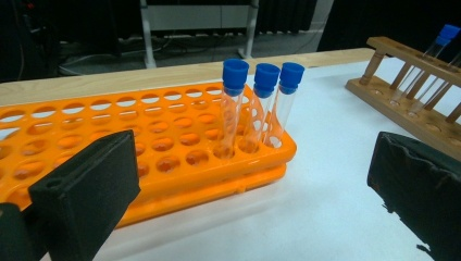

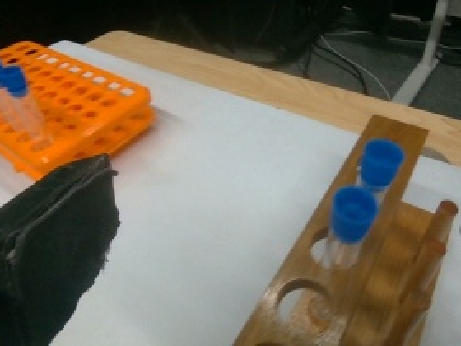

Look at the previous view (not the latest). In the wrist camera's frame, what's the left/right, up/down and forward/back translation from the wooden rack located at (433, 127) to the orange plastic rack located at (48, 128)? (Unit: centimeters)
Left 42.3 cm, down 0.2 cm and back 11.3 cm.
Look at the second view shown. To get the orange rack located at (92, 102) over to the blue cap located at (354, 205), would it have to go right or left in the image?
Right.
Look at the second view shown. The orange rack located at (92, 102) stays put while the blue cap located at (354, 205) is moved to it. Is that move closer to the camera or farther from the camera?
Farther.
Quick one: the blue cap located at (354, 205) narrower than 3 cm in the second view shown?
Yes.
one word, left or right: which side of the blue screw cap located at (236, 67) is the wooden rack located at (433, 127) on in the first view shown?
Right.
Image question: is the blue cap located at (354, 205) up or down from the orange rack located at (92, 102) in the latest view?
Down.
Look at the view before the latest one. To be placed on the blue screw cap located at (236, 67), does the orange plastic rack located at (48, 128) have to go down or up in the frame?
Up.
